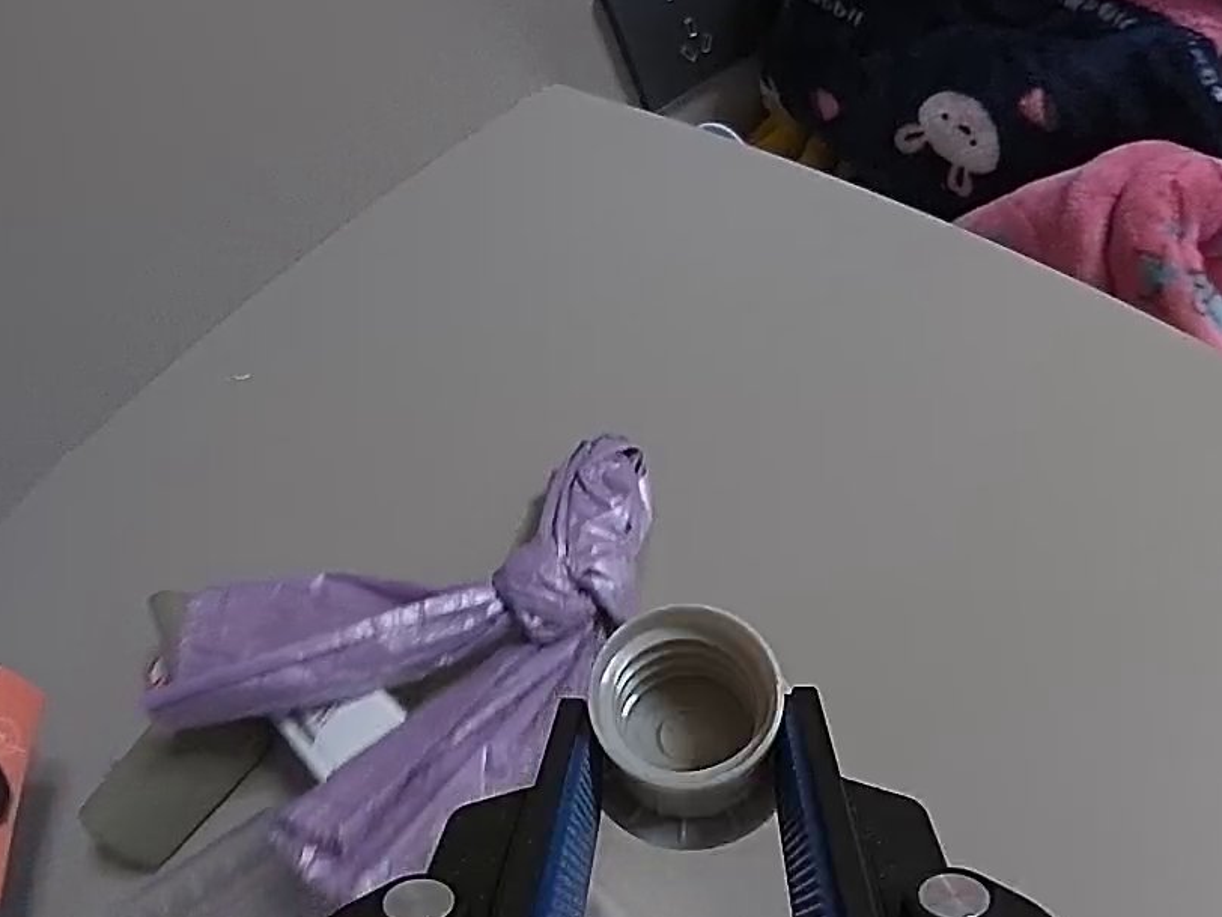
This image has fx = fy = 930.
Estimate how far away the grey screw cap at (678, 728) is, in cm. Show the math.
Actual span ≈ 2.7 cm
Edges: (661, 816), (703, 606)
Span in the image = √((703 − 661)² + (816 − 606)²) = 214 px
Depth = focal length × actual span ÷ span in the image = 930 × 2.7 ÷ 214 = 11.7 cm
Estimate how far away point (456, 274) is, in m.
0.365
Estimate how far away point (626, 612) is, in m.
0.229
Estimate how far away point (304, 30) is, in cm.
36.0
